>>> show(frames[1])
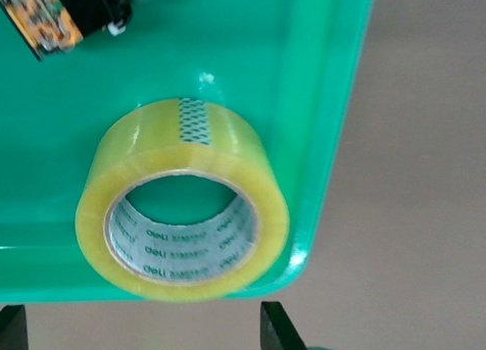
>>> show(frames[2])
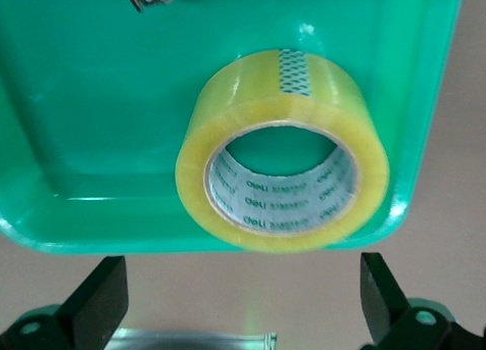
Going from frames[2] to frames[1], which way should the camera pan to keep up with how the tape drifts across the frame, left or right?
left
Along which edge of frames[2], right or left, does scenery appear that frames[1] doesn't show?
left
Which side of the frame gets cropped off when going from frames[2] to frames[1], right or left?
left
